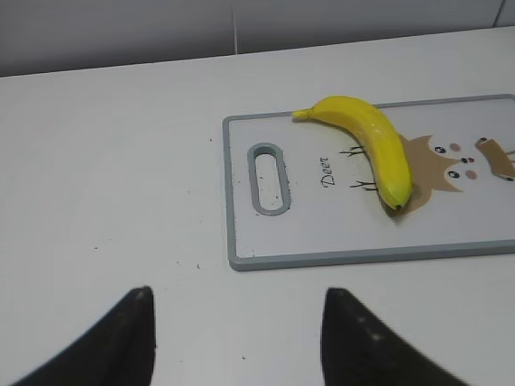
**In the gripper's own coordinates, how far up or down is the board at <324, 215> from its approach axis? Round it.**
The TCP, moving up or down in the gripper frame to center on the board at <324, 215>, needs to go 9 cm down.

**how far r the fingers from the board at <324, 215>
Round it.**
The board at <324, 215> lies roughly 33 cm from the fingertips.

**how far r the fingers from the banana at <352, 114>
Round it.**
The banana at <352, 114> lies roughly 42 cm from the fingertips.

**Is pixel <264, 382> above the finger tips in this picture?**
No.

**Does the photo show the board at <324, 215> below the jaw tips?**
No.

